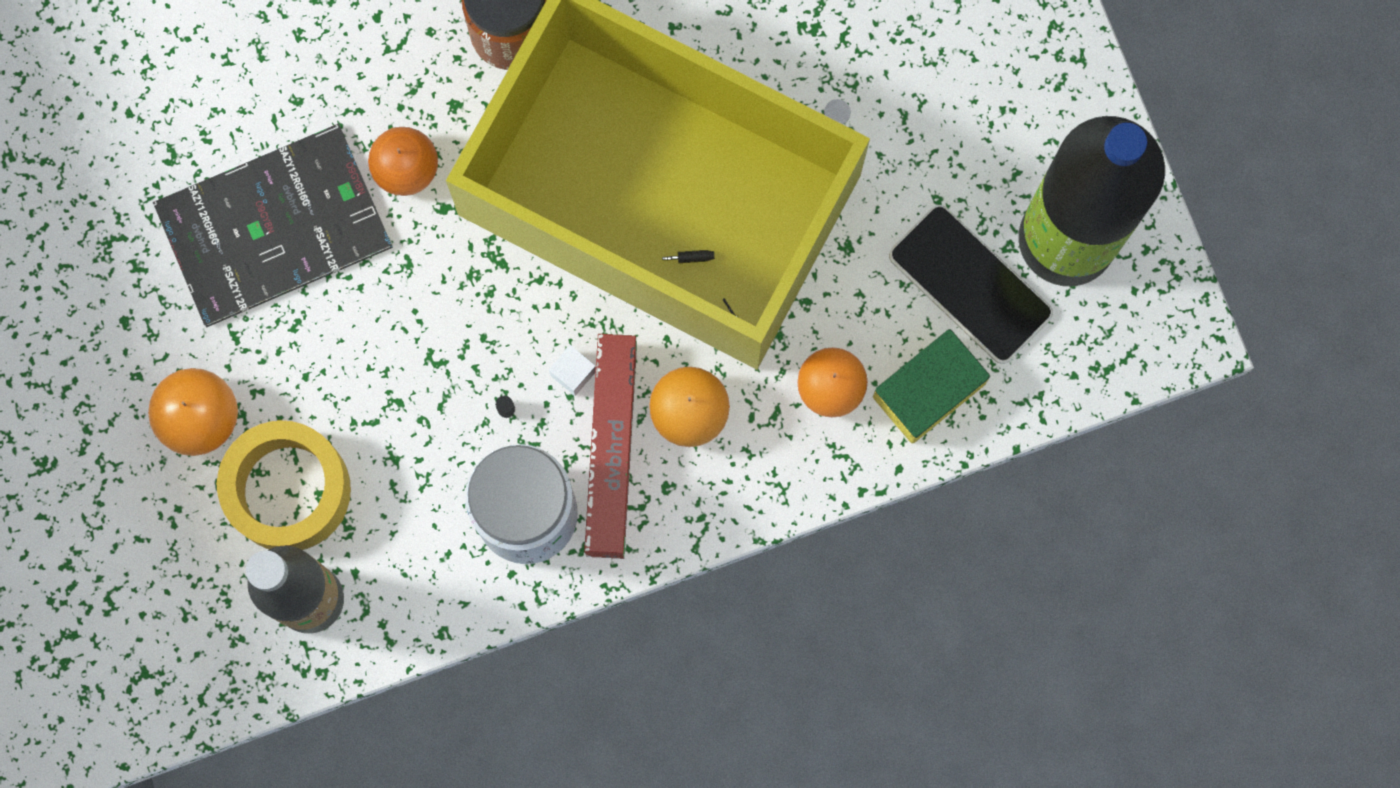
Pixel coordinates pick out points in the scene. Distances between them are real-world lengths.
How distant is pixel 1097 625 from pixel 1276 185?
601 millimetres

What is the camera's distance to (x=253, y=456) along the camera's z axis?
2.175 m

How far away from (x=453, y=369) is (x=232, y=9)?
389 millimetres

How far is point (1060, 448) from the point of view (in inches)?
121.81

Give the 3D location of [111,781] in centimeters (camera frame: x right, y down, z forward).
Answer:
(-50.3, 33.1, 215.0)

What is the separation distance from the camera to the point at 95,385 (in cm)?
221.1

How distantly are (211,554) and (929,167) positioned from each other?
0.719 meters

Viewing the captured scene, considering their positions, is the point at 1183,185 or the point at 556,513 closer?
the point at 556,513

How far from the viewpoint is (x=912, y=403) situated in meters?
2.172

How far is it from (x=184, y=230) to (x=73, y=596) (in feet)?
1.098

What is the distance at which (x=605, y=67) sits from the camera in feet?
7.420

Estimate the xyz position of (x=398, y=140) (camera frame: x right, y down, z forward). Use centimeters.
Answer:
(-26.3, -22.1, 219.5)

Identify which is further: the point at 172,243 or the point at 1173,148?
the point at 1173,148

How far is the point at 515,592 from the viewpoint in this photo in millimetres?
2180

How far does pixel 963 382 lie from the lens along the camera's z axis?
2175 millimetres

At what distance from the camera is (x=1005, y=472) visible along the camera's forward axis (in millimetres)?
3088

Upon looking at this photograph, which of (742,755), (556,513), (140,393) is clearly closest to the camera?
(556,513)
